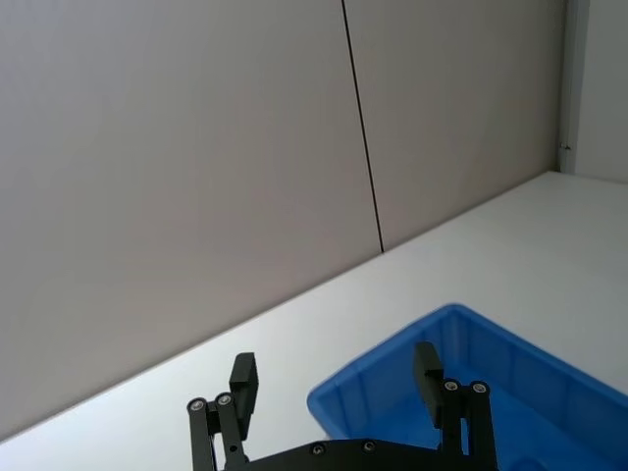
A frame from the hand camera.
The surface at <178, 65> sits 42.1 cm from the camera.
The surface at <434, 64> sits 58.4 cm from the camera.
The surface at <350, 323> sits 49.6 cm from the camera.
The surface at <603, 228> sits 56.6 cm from the camera.
